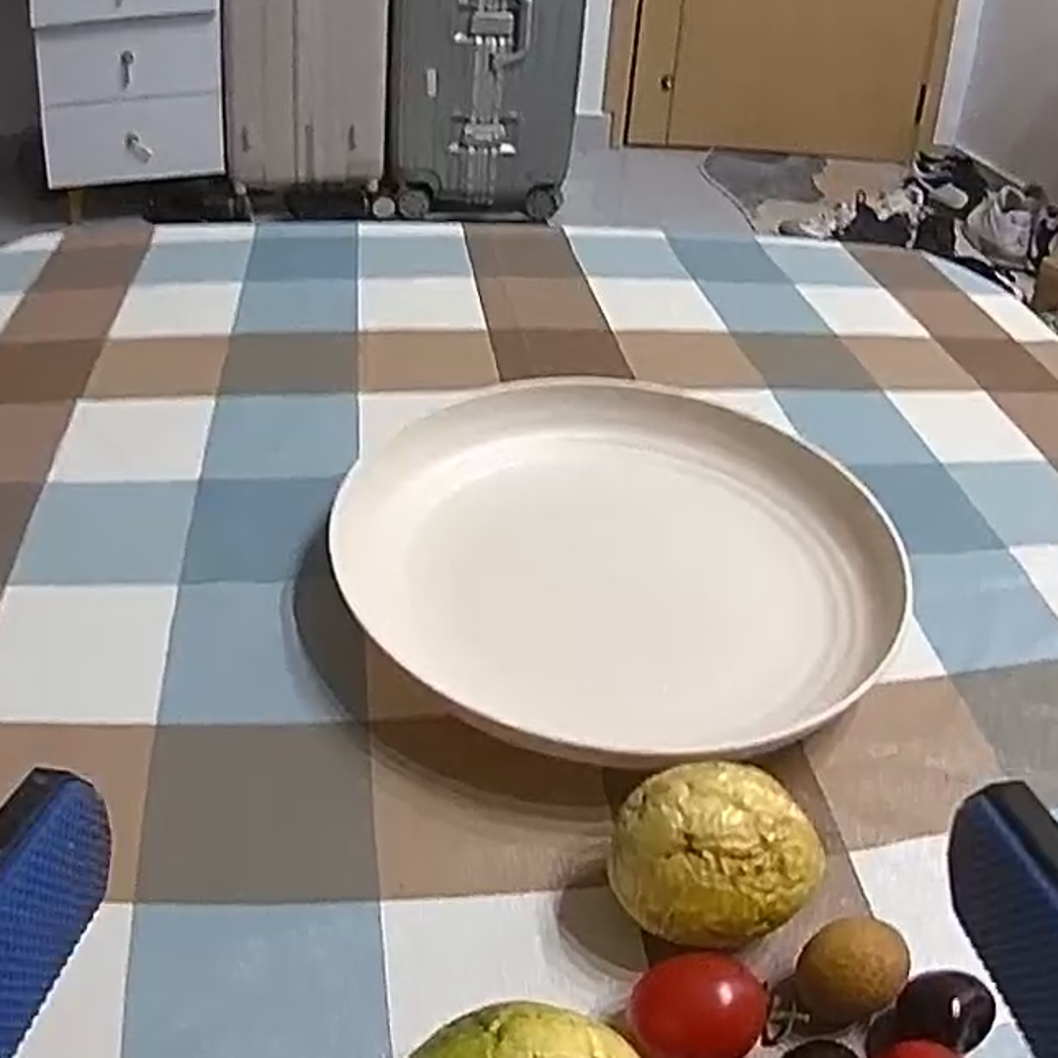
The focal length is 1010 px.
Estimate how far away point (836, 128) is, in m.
2.553
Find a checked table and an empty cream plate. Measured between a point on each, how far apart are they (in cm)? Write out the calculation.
Checked table: at (63, 479), depth ≈ 38.1 cm
Empty cream plate: at (619, 577), depth ≈ 35.4 cm
Gap in the image plane ≈ 22.4 cm
Depth gap = 38.1 - 35.4 = 2.7 cm
Total distance = sqrt(gap in the image plane^2 + depth gap^2) = sqrt(22.4^2 + 2.7^2) = 22.6 cm
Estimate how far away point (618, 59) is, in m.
2.315
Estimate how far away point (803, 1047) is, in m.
0.201
